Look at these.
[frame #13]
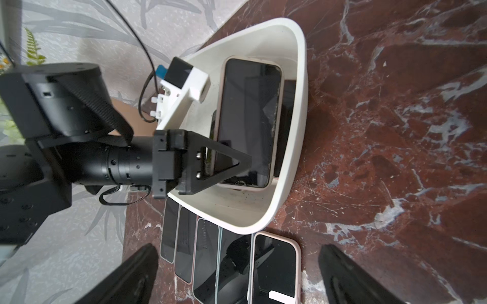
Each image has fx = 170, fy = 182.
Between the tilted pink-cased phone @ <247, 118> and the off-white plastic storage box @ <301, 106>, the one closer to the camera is the off-white plastic storage box.
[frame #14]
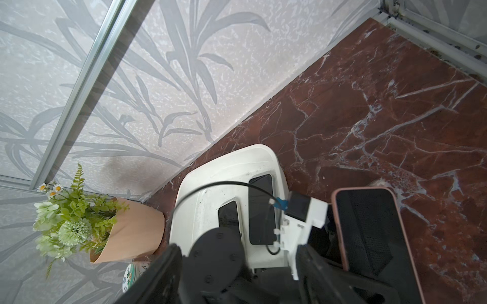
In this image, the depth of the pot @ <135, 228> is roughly 57 centimetres.
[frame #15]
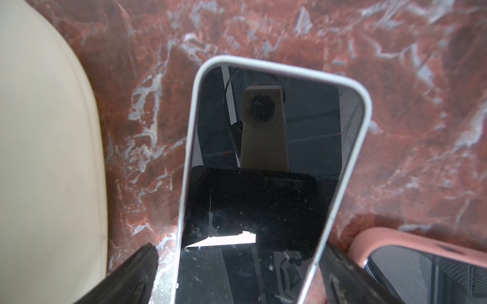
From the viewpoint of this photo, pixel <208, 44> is 8 centimetres away.
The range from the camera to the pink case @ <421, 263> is 8 centimetres.
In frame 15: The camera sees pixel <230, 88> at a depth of 8 centimetres.
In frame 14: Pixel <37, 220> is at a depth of 44 centimetres.
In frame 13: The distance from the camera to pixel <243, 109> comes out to 25 centimetres.
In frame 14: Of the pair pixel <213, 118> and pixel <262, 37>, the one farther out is pixel <213, 118>.
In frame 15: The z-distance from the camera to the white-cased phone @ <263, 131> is 8 centimetres.
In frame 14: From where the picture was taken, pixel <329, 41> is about 46 centimetres away.
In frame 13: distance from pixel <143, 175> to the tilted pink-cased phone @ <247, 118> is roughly 15 centimetres
